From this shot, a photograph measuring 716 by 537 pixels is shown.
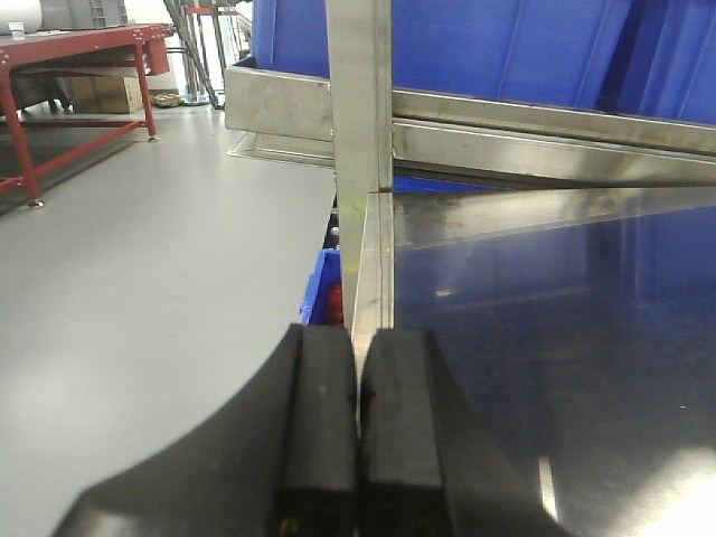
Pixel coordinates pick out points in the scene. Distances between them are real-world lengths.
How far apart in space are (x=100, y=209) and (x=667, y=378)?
109.00 inches

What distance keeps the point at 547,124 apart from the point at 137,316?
1.519 metres

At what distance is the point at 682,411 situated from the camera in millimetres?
309

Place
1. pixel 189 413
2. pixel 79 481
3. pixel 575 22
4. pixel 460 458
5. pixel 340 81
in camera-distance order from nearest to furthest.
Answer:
pixel 460 458 → pixel 340 81 → pixel 575 22 → pixel 79 481 → pixel 189 413

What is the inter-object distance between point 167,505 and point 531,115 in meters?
0.626

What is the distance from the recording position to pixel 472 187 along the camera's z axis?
25.61 inches

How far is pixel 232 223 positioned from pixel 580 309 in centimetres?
220.9

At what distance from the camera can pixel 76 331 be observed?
171.2cm

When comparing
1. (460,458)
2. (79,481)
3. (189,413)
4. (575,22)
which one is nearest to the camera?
(460,458)

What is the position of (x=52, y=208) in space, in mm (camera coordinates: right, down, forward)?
(-1468, -171, 2751)

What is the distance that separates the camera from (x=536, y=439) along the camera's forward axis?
11.49 inches

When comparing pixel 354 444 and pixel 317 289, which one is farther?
pixel 317 289

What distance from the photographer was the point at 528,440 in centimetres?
29.1

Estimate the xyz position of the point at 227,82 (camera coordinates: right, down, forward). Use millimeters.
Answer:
(-139, -186, 638)

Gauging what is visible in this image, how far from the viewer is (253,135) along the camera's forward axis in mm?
722

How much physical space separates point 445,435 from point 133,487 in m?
0.042

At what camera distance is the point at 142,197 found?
285.0cm

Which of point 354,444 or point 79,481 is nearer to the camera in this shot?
point 354,444

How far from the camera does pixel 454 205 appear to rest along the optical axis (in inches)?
22.27

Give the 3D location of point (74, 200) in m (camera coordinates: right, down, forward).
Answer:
(-1.405, -0.218, 2.848)

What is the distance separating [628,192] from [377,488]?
1.923ft

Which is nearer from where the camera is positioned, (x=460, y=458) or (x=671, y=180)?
(x=460, y=458)

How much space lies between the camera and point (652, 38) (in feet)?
2.156
